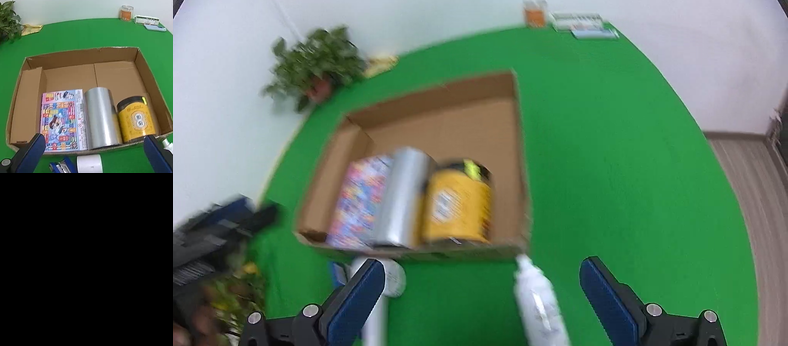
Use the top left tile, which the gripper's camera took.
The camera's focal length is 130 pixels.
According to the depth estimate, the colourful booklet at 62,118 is 358mm from the camera.
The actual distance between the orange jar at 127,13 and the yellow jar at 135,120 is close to 750mm.
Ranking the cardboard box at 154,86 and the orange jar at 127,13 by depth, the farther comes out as the orange jar.
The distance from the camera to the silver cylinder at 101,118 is 307mm.
